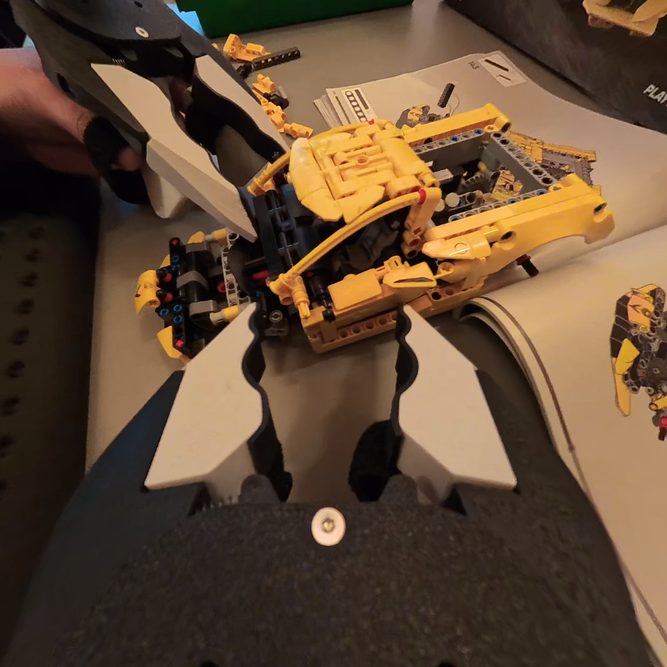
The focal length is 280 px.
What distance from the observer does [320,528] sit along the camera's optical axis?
0.167ft

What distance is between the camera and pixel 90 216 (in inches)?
8.87

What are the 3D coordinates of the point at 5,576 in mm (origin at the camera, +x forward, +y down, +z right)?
(122, 106, -144)

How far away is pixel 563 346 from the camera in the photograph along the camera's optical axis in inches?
5.33

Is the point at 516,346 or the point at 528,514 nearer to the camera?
the point at 528,514

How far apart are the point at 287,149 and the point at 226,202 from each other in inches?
2.78

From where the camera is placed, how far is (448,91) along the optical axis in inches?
10.77

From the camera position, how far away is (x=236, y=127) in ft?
0.61

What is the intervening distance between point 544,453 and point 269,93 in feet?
1.24

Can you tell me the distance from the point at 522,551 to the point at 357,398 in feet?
0.38

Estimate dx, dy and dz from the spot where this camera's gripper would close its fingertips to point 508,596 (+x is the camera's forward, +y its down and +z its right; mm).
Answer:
(-110, 54, 27)

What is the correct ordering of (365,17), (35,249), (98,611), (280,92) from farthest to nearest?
(365,17), (280,92), (35,249), (98,611)

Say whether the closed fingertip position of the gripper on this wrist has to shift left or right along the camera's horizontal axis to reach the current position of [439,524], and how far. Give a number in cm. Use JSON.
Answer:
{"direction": "right", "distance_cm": 2.0}

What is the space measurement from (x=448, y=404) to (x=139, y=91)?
20.1 centimetres

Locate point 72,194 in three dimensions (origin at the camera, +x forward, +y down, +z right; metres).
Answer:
(0.226, -0.113, -0.211)

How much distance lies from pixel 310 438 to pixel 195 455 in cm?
9.9

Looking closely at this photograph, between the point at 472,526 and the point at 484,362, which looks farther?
the point at 484,362

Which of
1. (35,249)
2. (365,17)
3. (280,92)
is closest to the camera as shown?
(35,249)

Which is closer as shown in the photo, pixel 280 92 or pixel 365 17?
pixel 280 92

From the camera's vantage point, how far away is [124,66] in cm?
14.5

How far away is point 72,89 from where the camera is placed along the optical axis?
0.13 m

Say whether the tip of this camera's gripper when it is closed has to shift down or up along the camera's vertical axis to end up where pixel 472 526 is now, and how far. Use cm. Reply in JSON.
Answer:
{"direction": "down", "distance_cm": 4.9}

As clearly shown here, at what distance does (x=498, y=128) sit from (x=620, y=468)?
0.658 feet

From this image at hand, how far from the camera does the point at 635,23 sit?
0.22 metres

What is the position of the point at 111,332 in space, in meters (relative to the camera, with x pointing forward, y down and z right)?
(0.191, 0.000, -0.151)

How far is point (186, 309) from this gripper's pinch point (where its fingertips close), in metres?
0.09

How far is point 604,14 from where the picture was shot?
232mm
